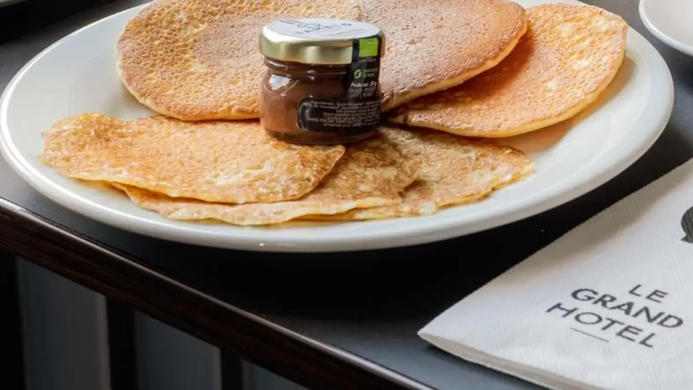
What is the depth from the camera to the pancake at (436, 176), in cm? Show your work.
Edge pixels: (337, 219), (531, 163)
True size across the view: about 7.4 cm
Size in the image = sqrt((531 - 337)^2 + (219 - 163)^2) = 202 px
Focal length: about 2860 px
Distance from the camera = focal length * true size / size in the image = 2860 * 7.4 / 202 = 104.8 cm
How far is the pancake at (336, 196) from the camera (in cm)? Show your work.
Edge pixels: (146, 209), (414, 160)
True size across the view: about 9.7 cm
Size in the image = sqrt((414 - 146)^2 + (209 - 160)^2) = 272 px
Distance from the camera = focal length * true size / size in the image = 2860 * 9.7 / 272 = 102.0 cm
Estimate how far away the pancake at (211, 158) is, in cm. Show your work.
Edge pixels: (41, 151), (333, 168)
True size across the view: about 10.6 cm
Size in the image = sqrt((333 - 41)^2 + (168 - 151)^2) = 292 px
Distance from the camera = focal length * true size / size in the image = 2860 * 10.6 / 292 = 103.8 cm
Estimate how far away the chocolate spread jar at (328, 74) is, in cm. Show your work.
Edge pixels: (320, 19), (320, 144)
True size across the view: about 4.6 cm
Size in the image = 144 - 19 = 125 px
Distance from the camera = focal length * true size / size in the image = 2860 * 4.6 / 125 = 105.2 cm
